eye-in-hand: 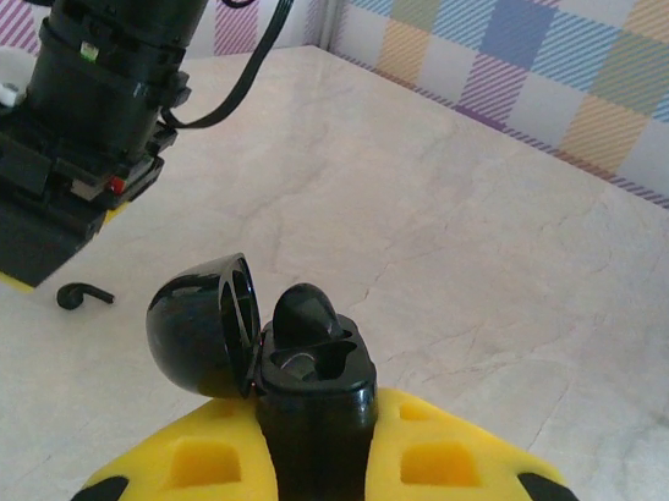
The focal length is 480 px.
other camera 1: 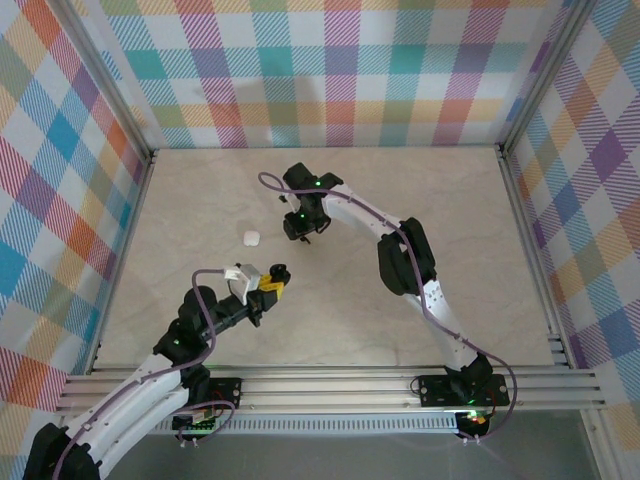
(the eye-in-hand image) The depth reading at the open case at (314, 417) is 7.1 centimeters.
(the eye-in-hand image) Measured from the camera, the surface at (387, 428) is 7.3 centimeters away.
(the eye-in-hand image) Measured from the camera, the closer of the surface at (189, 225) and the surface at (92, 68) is the surface at (92, 68).
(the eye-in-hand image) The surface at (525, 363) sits 34.1 centimeters from the camera.
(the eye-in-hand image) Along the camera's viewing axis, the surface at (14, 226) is 20.5 centimeters out.
